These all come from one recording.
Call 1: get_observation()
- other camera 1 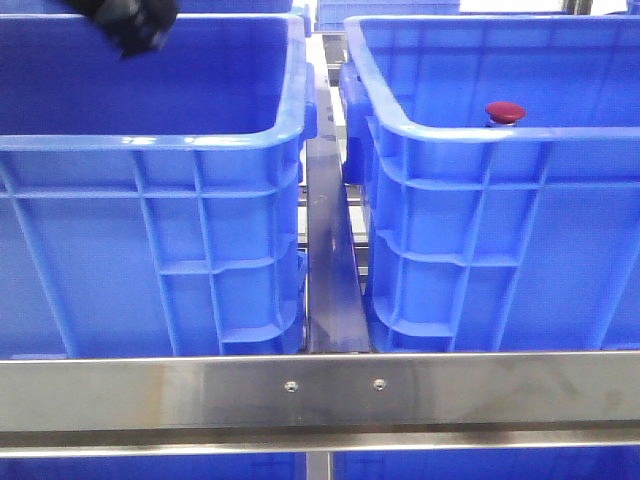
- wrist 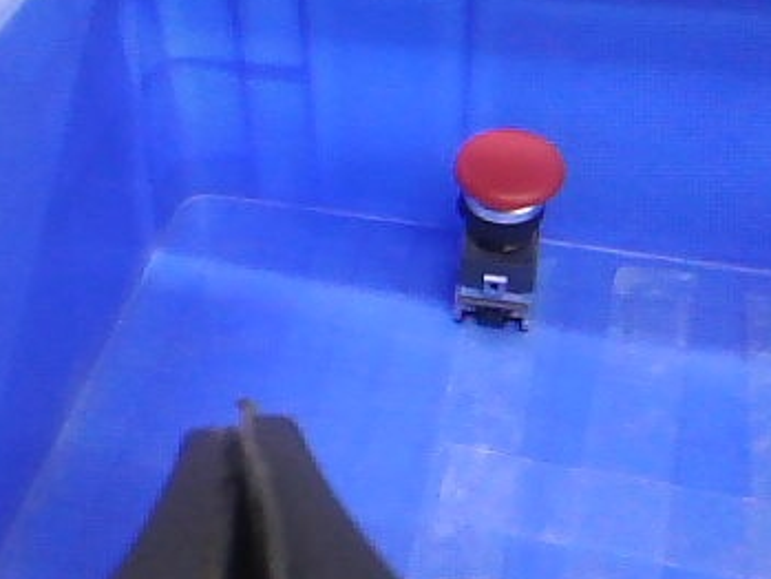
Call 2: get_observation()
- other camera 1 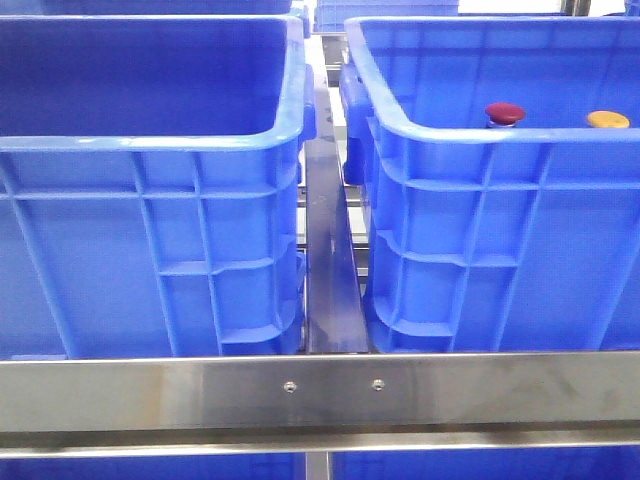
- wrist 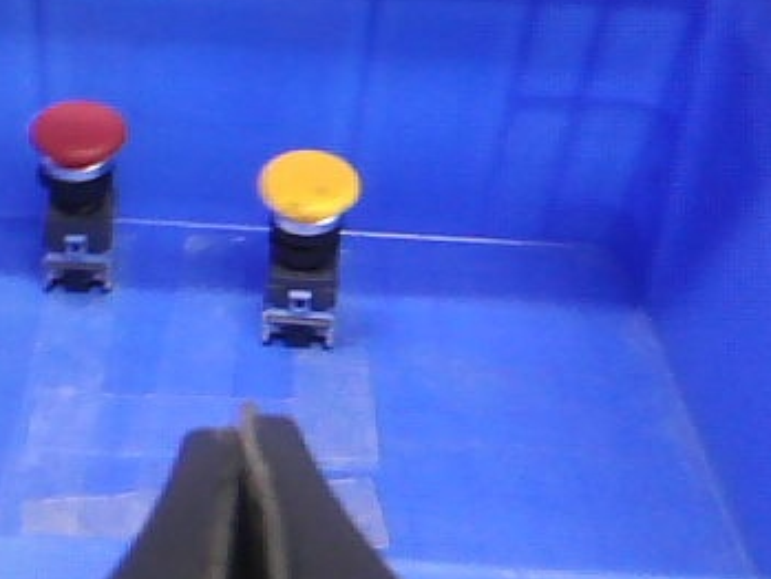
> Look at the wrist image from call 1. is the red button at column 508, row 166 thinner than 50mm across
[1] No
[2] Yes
2
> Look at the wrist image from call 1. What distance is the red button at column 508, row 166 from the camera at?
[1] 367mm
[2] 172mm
1
